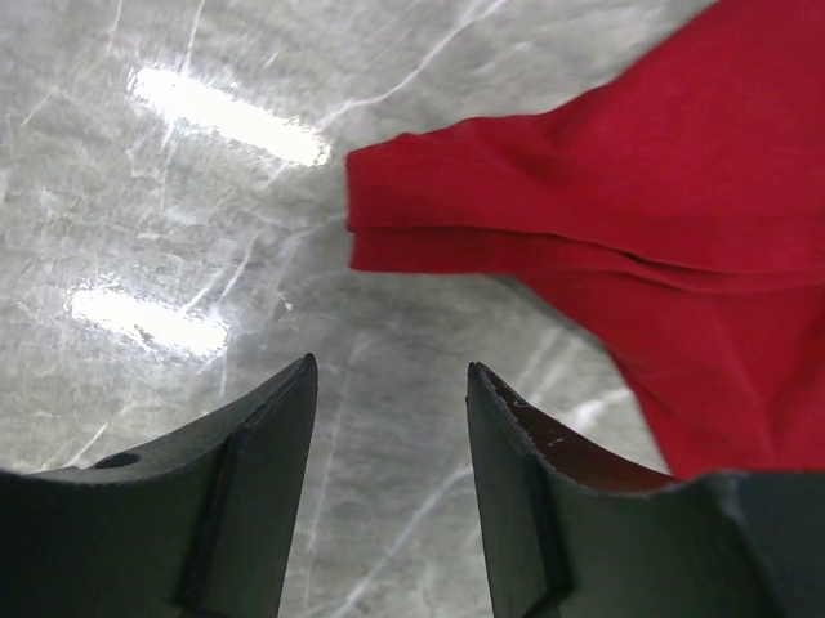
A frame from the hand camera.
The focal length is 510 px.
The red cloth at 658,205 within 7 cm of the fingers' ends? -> nope
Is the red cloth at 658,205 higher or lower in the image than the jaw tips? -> higher
